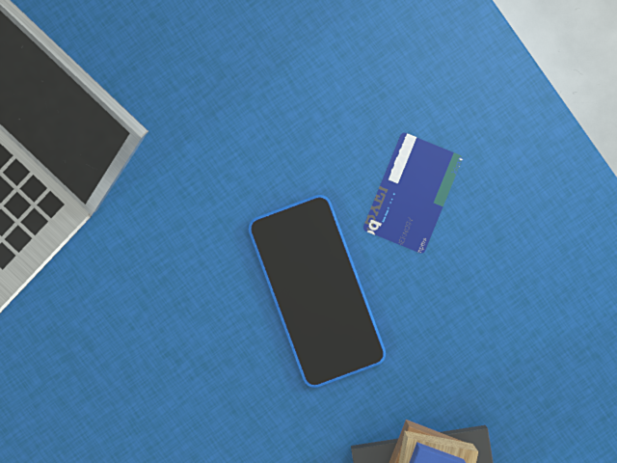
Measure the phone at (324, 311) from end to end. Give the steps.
Actual size ≈ 14.5 cm
Endpoints: (286, 207), (348, 375)
Size in pixels = √((348 - 286)² + (375 - 207)²) = 179 px
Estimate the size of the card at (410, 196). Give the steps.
Actual size ≈ 8.5 cm
Endpoints: (393, 241), (432, 143)
Size in pixels = √((432 - 393)² + (241 - 143)²) = 105 px
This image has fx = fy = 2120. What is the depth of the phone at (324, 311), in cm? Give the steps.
Depth = focal length · actual size / size in pixels = 2120 · 14.5 / 179 = 171.7 cm
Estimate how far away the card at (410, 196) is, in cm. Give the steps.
Depth = focal length · actual size / size in pixels = 2120 · 8.5 / 105 = 171.6 cm
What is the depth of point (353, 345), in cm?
171.5
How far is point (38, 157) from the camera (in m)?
1.698
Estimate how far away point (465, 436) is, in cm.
169.8
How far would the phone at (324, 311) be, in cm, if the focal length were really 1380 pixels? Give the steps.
Depth = focal length · actual size / size in pixels = 1380 · 14.5 / 179 = 111.8 cm
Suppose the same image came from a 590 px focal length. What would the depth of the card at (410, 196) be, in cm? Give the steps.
Depth = focal length · actual size / size in pixels = 590 · 8.5 / 105 = 47.8 cm
